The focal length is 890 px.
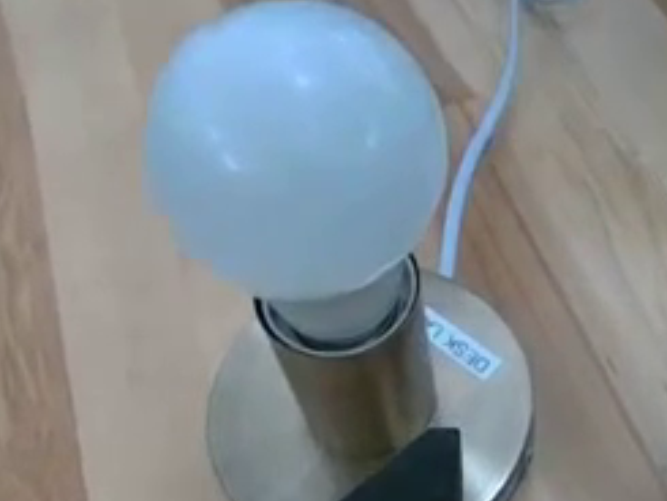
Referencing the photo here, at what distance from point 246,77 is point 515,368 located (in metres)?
0.137

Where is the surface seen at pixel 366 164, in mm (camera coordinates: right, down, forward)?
(7, -15, 163)

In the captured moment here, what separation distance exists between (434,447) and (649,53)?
0.993 ft

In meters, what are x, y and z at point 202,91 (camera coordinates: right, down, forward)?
(-0.022, -0.028, 0.163)

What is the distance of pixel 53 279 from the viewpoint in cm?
33.4

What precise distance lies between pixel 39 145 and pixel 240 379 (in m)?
0.155

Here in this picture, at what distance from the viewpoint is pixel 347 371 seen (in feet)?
0.707

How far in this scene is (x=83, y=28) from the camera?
0.417m

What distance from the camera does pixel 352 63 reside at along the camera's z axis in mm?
163

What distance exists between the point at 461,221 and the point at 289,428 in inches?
4.05

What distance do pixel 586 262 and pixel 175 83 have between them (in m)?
0.178

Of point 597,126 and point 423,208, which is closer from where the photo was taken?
point 423,208

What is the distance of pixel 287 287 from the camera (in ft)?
0.573

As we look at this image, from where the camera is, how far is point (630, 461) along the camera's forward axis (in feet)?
0.832

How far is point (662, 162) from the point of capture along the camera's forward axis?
31.9cm

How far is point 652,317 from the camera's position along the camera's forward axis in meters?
0.281

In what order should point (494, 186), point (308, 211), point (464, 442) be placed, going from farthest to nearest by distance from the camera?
1. point (494, 186)
2. point (464, 442)
3. point (308, 211)

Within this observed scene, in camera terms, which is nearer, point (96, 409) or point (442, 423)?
point (442, 423)

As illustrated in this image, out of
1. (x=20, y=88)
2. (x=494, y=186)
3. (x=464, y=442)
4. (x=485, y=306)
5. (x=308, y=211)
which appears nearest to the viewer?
(x=308, y=211)

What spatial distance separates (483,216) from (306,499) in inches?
4.91

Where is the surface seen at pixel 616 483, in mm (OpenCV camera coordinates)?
(85, 70, 250)

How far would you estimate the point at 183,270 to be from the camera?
327 mm

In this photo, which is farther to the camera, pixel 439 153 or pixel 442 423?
pixel 442 423
